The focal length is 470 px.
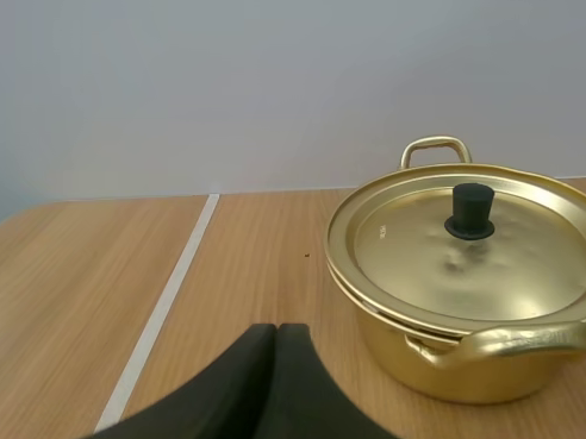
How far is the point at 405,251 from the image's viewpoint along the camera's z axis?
0.827ft

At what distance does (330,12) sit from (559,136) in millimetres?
245

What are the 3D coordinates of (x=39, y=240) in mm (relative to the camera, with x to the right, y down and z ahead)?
(-239, 21, 455)

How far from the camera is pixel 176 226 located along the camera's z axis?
1.477ft

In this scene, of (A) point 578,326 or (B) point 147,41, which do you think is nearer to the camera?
(A) point 578,326

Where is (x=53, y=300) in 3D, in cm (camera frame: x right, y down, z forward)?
(-18.6, 6.3, 37.2)

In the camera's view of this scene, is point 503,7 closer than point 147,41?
Yes

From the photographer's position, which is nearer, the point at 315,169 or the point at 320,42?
the point at 320,42

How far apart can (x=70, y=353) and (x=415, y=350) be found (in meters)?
0.230

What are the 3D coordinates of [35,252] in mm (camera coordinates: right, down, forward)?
(-233, 31, 437)

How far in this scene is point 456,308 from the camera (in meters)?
0.214

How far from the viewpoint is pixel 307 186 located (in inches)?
19.07

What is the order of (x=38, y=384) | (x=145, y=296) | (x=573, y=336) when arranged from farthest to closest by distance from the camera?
1. (x=145, y=296)
2. (x=38, y=384)
3. (x=573, y=336)

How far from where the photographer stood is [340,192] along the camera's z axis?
1.554 ft

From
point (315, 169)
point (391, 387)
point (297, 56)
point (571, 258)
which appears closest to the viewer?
point (571, 258)

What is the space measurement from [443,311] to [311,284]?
14.9cm

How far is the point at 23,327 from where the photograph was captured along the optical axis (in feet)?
1.140

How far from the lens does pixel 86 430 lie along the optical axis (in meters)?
0.265

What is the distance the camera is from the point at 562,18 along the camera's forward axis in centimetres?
36.9

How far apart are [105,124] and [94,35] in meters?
0.085

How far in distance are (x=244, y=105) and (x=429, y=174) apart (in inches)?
7.83

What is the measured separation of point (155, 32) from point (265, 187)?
17.5cm

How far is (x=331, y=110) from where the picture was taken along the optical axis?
1.430 ft
